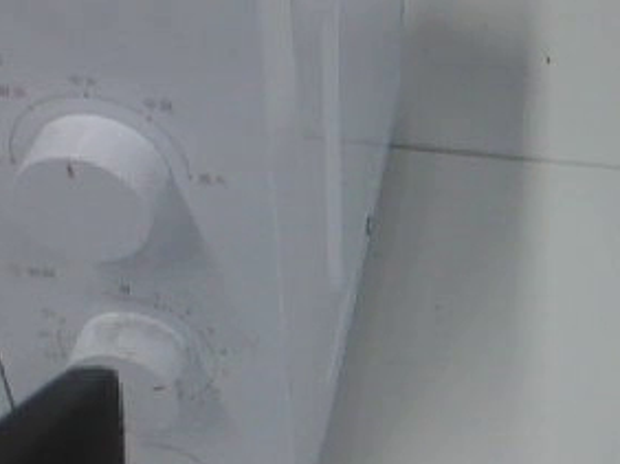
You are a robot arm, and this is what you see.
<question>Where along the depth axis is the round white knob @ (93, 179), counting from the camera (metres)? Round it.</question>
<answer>0.28 metres.</answer>
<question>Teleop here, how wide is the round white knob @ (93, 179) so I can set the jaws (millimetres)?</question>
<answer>It measures about 35 millimetres.</answer>
